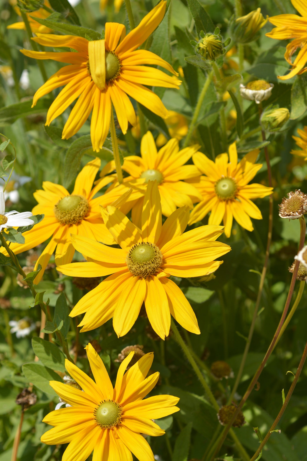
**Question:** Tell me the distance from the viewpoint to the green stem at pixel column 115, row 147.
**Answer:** 432 mm

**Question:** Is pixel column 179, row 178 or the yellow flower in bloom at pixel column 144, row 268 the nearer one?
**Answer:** the yellow flower in bloom at pixel column 144, row 268

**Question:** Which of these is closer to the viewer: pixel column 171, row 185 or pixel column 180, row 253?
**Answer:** pixel column 180, row 253

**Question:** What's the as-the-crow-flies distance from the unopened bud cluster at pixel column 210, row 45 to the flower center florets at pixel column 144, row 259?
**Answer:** 146 mm

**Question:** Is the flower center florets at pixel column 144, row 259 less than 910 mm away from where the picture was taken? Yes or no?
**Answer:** yes

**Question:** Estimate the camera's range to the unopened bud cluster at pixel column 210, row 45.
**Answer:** 429 mm

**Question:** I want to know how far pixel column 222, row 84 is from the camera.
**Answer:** 472 mm

